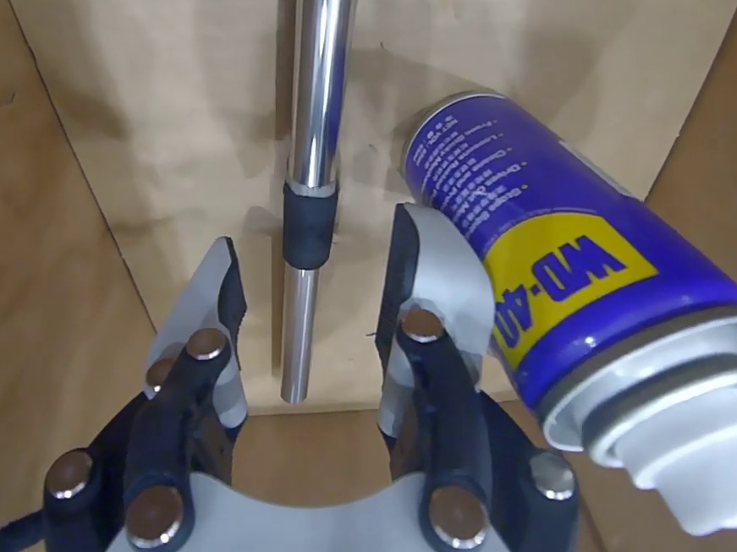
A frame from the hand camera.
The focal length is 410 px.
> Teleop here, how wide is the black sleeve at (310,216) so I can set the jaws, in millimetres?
18
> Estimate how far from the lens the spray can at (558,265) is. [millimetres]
83
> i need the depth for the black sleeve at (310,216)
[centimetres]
13.8
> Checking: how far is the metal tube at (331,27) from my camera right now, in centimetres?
10.5
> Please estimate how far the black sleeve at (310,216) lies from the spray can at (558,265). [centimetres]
7.7
